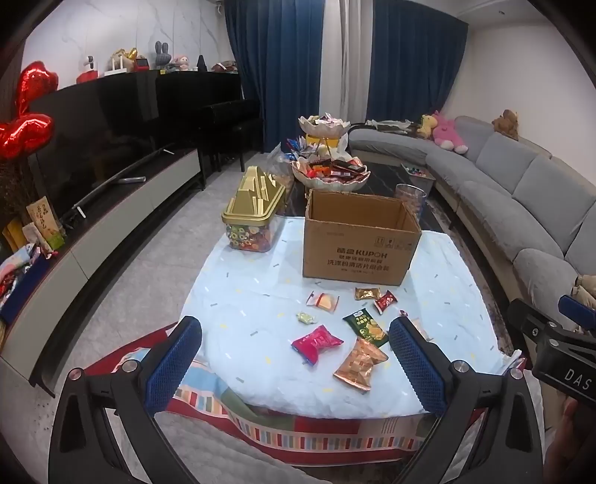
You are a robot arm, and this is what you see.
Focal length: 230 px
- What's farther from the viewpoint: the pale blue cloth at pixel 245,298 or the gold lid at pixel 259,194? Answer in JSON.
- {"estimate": "gold lid"}
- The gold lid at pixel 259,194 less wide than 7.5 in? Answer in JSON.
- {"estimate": true}
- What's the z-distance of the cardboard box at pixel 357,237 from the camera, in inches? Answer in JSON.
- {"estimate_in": 16.8}
